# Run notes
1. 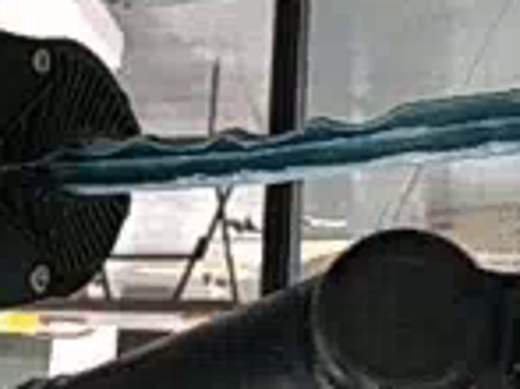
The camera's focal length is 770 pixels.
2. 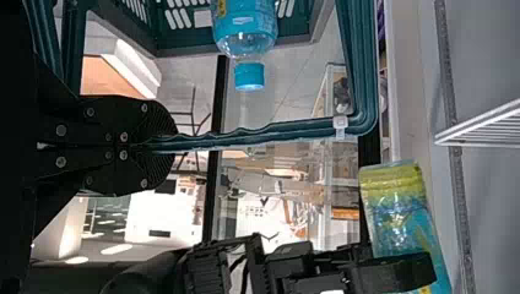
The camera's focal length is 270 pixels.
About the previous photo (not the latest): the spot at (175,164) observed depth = 19cm
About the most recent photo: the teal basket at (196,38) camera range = 37cm
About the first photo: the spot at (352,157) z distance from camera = 18cm
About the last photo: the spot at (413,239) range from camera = 24cm
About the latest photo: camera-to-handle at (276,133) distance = 17cm
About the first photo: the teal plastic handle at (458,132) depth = 18cm
